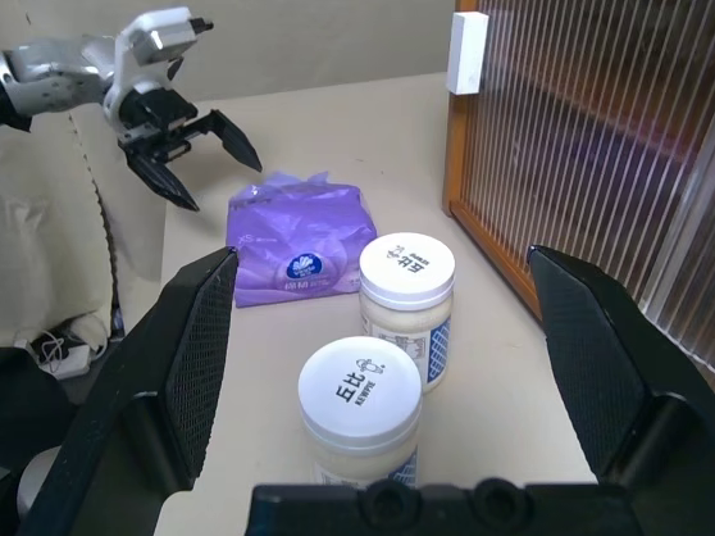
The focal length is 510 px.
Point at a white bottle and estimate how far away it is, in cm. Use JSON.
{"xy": [358, 384], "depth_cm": 19.7}
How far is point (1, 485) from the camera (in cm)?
42.7
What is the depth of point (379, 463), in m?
0.19
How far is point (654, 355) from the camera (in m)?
0.07
